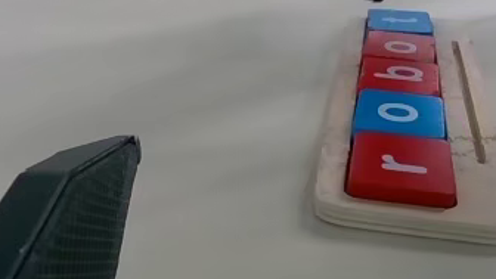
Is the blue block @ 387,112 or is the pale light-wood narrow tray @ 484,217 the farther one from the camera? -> blue block
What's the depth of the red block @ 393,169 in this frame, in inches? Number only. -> 7
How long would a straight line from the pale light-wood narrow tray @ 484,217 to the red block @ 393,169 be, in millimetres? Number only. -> 30
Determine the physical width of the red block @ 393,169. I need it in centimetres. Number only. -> 3
